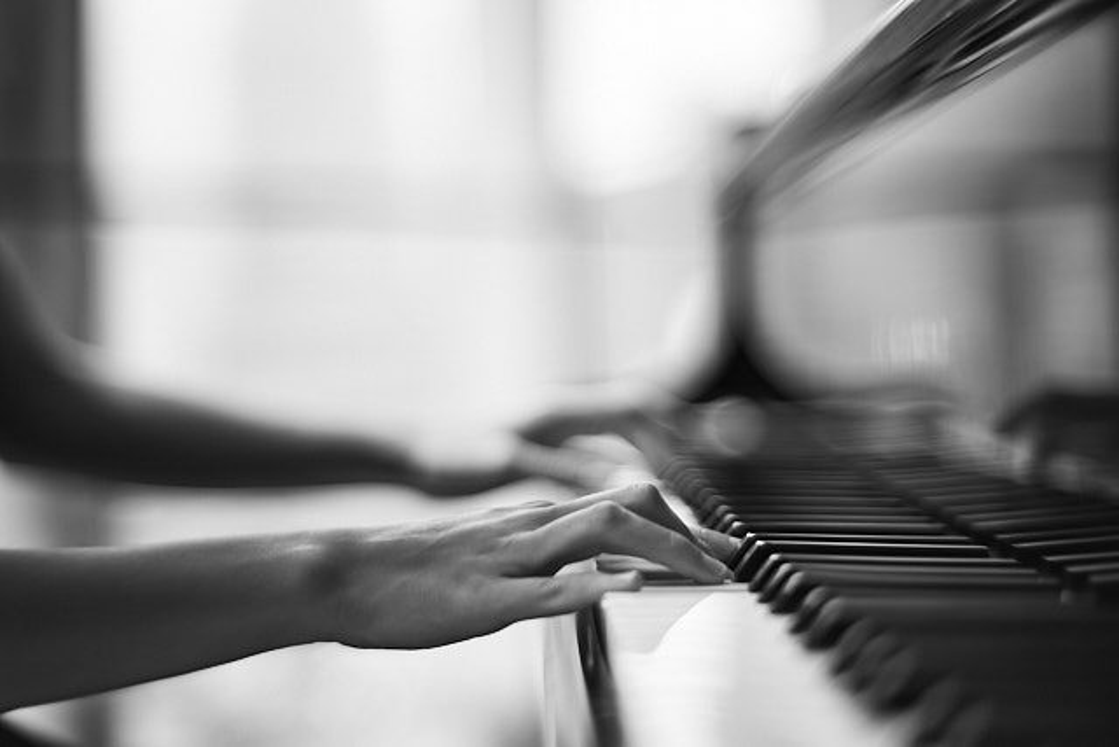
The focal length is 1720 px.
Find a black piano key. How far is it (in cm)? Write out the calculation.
Pixel: (894, 581)
Opposite edges: (768, 585), (1055, 581)
Size in the image = √((1055 − 768)² + (585 − 581)²) = 287 px
Actual size ≈ 9.3 cm
Depth = focal length × actual size ÷ size in the image = 1720 × 9.3 ÷ 287 = 55.7 cm
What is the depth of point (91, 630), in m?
0.592
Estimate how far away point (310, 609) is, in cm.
58.5
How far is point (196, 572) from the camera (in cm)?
59.9
